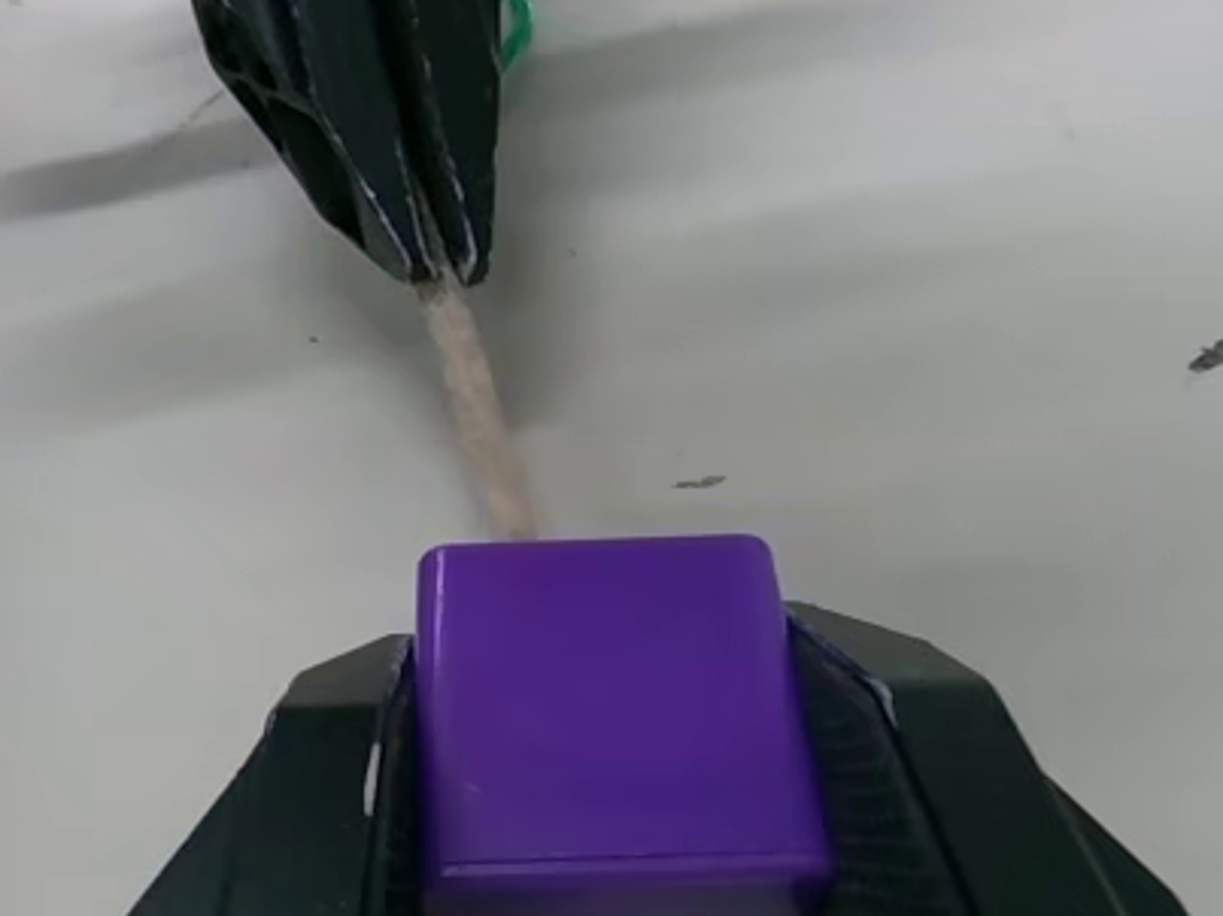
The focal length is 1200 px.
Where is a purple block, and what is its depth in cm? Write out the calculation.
Pixel: (620, 805)
Edges: (423, 778), (811, 764)
Apparent size = sqrt((811 - 423)^2 + (778 - 764)^2) = 388 px
Actual size: about 2.6 cm
Distance from the camera = focal length * actual size / apparent size = 1200 * 2.6 / 388 = 8.0 cm
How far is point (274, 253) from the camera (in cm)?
16.2
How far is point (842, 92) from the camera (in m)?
0.171
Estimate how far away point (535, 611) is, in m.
0.090
